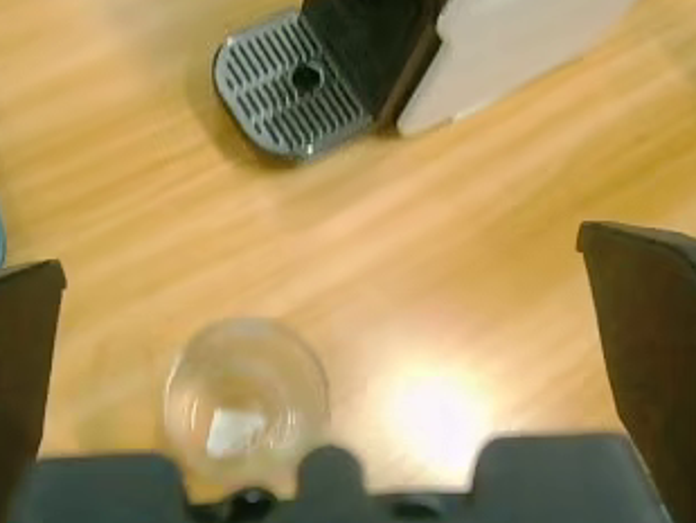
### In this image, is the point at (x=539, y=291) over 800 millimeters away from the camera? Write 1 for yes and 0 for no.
0

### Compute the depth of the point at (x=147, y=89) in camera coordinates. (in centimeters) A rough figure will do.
The depth is 40 centimeters.

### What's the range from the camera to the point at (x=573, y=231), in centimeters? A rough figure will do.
About 45 centimeters from the camera.

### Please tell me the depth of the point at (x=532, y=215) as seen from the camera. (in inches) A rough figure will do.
18 inches from the camera.

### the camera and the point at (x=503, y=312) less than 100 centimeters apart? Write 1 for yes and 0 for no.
1

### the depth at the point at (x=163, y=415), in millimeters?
Looks like 342 millimeters.

